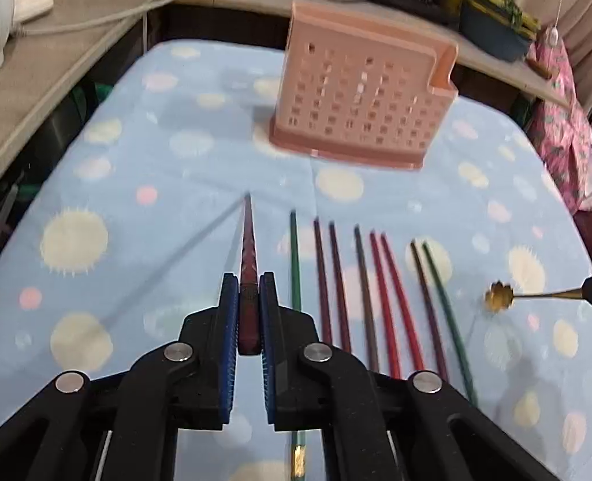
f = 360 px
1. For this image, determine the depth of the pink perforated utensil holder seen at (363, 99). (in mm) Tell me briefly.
It's 320 mm away.
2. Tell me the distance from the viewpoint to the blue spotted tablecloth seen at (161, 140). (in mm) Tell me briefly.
Somewhere near 339 mm.
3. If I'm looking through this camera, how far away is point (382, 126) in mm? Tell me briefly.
Roughly 351 mm from the viewpoint.
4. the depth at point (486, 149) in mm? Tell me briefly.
About 469 mm from the camera.
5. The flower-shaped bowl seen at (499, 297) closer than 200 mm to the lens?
No
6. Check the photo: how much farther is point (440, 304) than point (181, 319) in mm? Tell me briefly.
54 mm more distance.
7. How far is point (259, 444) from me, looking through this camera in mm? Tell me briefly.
It's about 205 mm away.
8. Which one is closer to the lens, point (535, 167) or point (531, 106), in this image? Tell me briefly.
It's point (535, 167).
